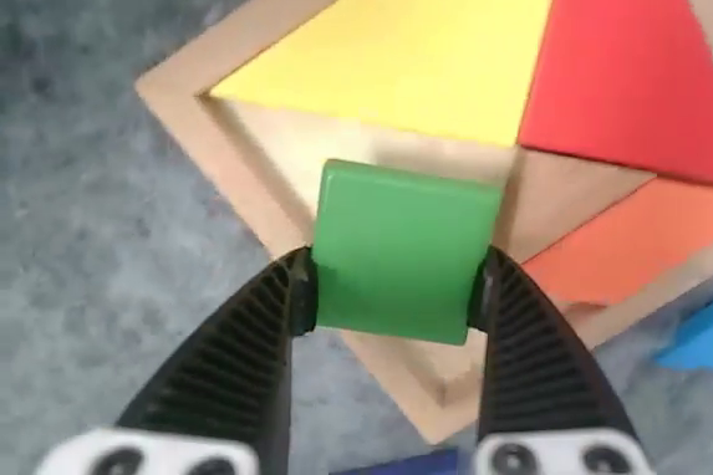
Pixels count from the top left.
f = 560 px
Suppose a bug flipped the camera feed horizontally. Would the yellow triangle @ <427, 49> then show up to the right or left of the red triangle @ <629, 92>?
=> right
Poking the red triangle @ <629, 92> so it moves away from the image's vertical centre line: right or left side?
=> left
